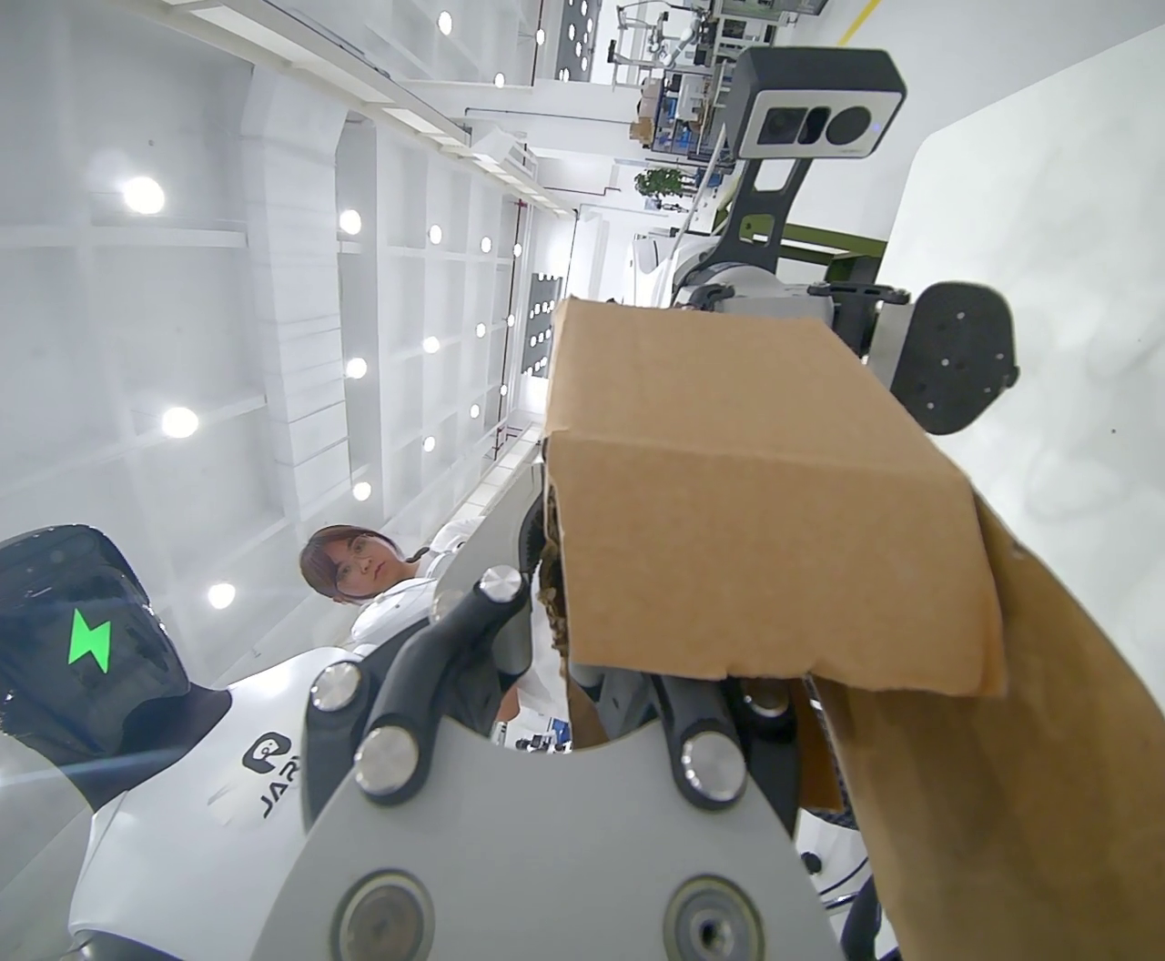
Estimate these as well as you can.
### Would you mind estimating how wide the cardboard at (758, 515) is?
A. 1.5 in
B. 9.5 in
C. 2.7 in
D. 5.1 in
C

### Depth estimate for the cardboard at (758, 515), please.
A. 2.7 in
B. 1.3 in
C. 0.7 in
A

